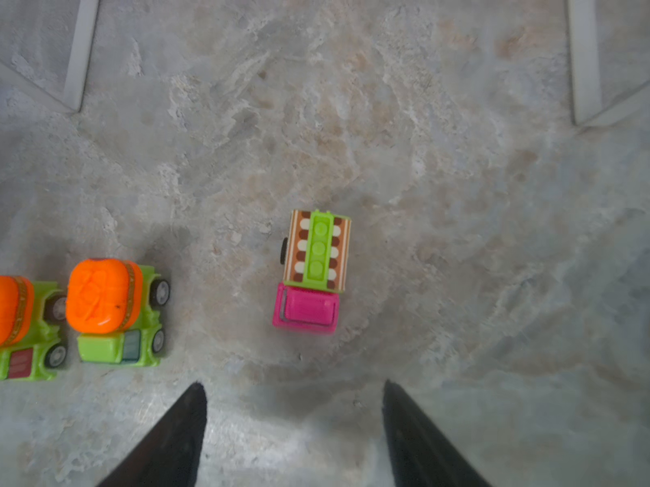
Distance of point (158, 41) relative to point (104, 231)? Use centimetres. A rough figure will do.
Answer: 11 cm.
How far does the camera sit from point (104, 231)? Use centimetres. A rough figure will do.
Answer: 14 cm.
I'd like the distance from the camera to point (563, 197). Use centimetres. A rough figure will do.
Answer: 15 cm.
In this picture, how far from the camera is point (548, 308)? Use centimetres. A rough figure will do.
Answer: 14 cm.
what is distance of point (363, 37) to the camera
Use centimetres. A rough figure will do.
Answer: 16 cm.
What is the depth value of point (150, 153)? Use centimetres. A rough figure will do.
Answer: 15 cm.
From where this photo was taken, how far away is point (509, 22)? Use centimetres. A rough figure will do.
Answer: 16 cm.
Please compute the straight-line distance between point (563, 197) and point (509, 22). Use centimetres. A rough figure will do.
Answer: 9 cm.
